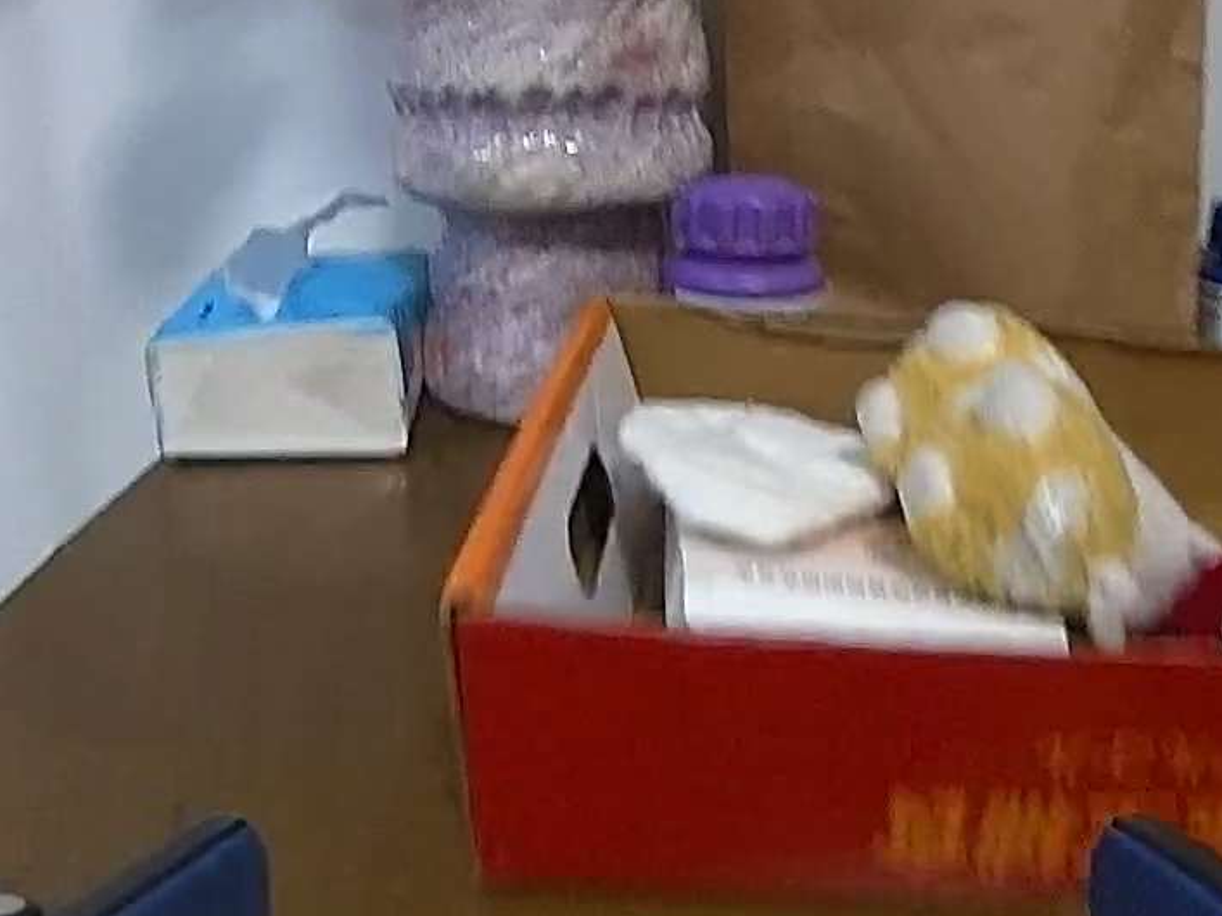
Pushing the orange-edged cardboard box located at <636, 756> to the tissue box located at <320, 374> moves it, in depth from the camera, farther
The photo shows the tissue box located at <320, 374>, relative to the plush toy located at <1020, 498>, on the left.
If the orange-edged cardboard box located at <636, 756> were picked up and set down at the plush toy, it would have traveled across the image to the right.
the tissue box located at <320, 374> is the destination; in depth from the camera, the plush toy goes farther
